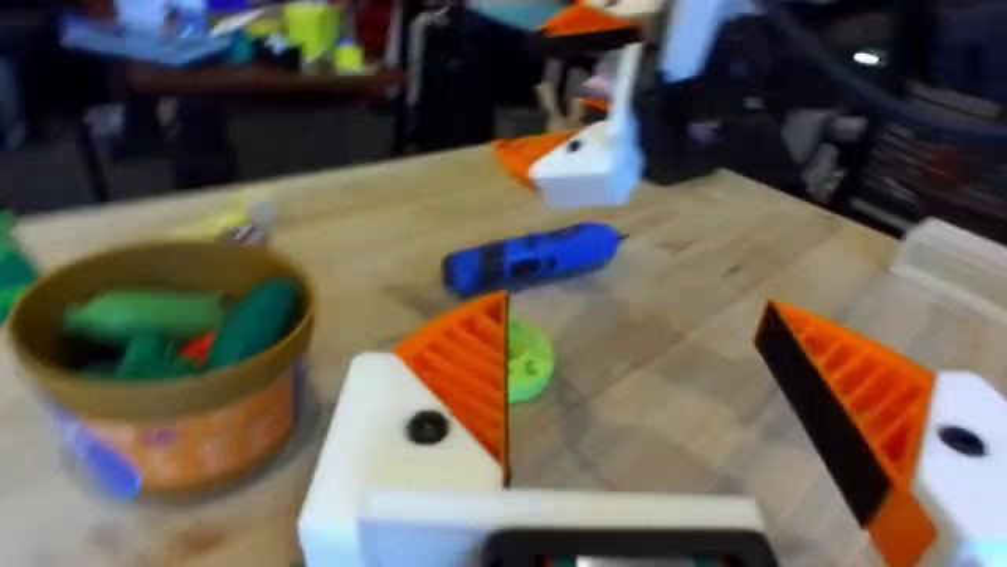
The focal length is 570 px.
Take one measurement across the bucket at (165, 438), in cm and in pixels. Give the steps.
Physical span ~ 14.6 cm
Edge pixels: (162, 243), (162, 495)
Span in pixels = 495 - 243 = 252 px
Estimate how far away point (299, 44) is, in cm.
145.5
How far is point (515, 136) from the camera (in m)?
2.566
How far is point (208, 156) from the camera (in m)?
1.473
